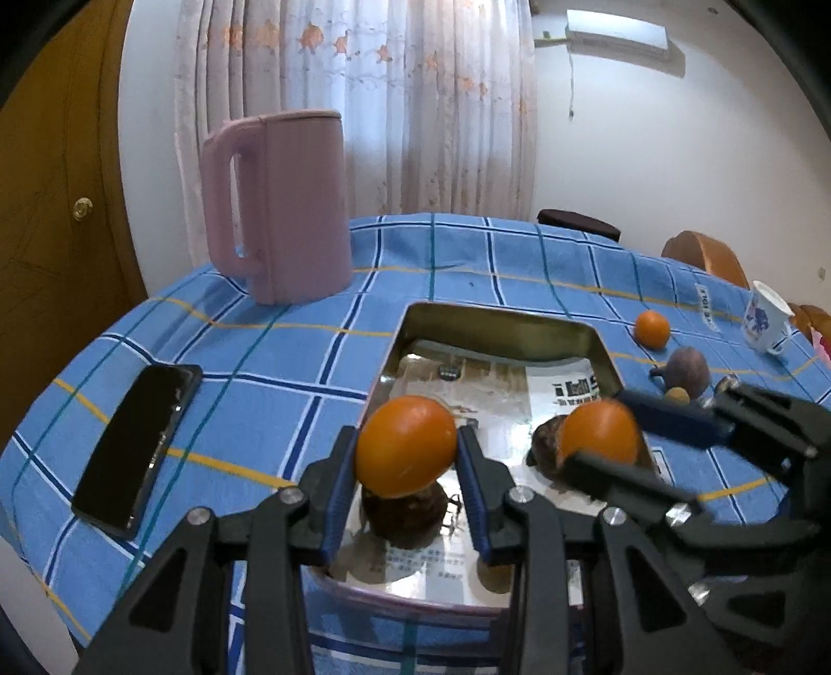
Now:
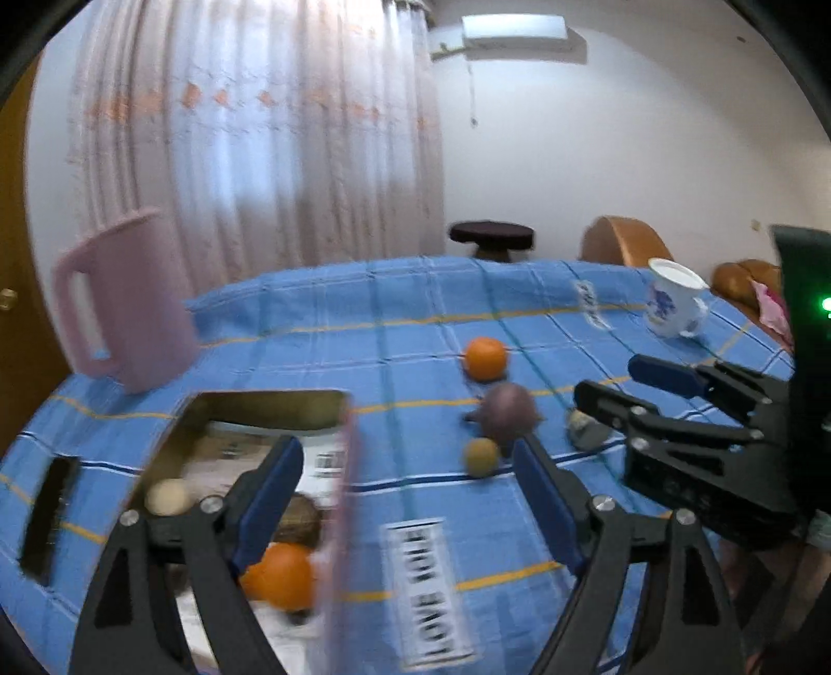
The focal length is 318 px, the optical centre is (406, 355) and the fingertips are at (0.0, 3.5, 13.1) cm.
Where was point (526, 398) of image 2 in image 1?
[705, 363]
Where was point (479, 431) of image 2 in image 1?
[663, 385]
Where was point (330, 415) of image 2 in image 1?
[560, 348]
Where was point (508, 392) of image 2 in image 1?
[696, 354]
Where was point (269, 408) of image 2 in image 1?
[486, 334]
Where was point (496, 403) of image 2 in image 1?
[689, 361]
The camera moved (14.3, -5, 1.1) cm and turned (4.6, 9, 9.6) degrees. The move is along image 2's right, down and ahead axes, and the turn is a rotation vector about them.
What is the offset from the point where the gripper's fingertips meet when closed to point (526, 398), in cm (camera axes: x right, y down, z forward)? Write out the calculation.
Match in image 1: (705, 363)
Lens distortion: too large to triangulate
Depth ~ 21.3 cm
Right of the camera ~ 8.5 cm
Down from the camera ~ 3.1 cm
Offset = (right, down, depth) - fingertips = (8.5, 3.1, 21.3) - (0.0, 3.5, 13.1) = (8.5, -0.4, 8.2) cm
Between the fingers? no
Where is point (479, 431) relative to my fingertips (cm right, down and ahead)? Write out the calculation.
Match in image 1: (663, 385)
Lens distortion: too large to triangulate
Depth ~ 22.4 cm
Right of the camera ~ 5.4 cm
Down from the camera ~ 5.6 cm
Offset = (right, down, depth) - fingertips = (5.4, 5.6, 22.4) - (0.0, 3.5, 13.1) = (5.4, 2.1, 9.3) cm
Between the fingers? no
